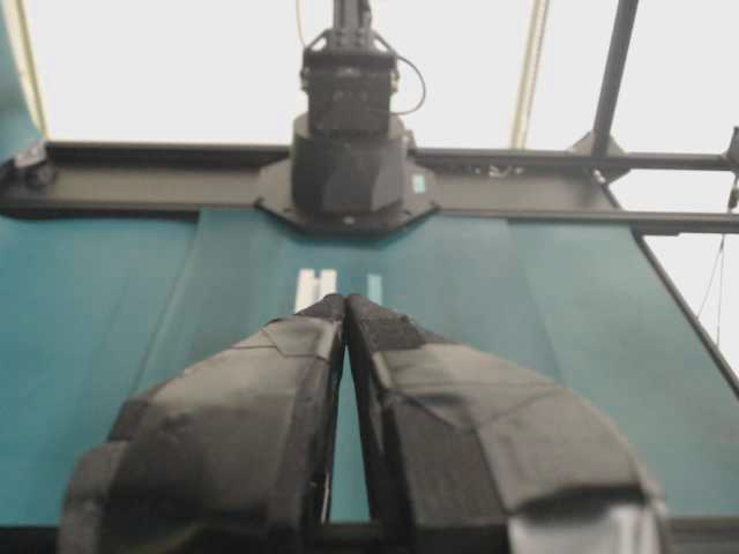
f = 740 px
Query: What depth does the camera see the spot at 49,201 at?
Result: 802 millimeters.
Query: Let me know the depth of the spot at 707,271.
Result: 740 millimeters.
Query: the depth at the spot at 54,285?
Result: 671 millimeters.
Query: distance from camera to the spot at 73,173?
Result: 884 millimeters.
